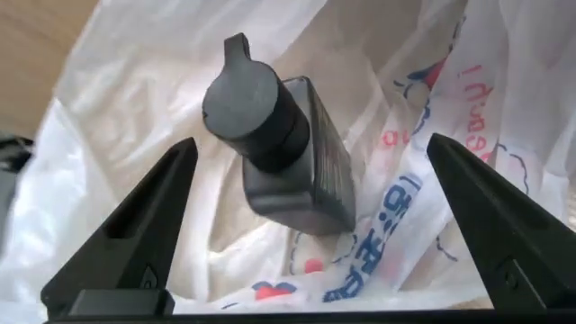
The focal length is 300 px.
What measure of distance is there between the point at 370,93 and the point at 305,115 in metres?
0.119

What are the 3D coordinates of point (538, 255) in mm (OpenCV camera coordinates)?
(59, 22, 67)

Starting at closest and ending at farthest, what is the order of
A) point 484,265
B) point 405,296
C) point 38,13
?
point 484,265 < point 405,296 < point 38,13

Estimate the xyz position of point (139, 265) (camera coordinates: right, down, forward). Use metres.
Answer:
(-0.036, 0.027, 0.073)

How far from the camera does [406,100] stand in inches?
8.04

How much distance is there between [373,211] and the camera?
0.174m

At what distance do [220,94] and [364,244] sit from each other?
11.8 cm

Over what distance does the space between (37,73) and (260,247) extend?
40.3 cm

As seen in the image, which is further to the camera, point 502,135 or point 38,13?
point 38,13

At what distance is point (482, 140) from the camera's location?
15.7 centimetres

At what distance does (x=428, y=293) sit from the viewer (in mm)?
137

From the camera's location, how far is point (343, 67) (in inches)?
8.49

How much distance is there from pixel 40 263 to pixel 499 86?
26.0 cm

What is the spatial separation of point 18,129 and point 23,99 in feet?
0.148

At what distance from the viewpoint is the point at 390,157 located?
0.622 ft

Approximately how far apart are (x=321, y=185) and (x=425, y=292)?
0.079 metres

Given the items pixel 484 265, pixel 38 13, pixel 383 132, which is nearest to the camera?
pixel 484 265

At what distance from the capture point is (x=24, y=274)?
15.0 centimetres

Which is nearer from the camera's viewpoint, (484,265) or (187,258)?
(484,265)

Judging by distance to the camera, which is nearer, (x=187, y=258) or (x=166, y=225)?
(x=166, y=225)

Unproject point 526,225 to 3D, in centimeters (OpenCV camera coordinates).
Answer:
(6.2, 1.7, 7.4)

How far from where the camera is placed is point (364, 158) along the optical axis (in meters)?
0.196

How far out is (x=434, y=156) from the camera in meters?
0.116
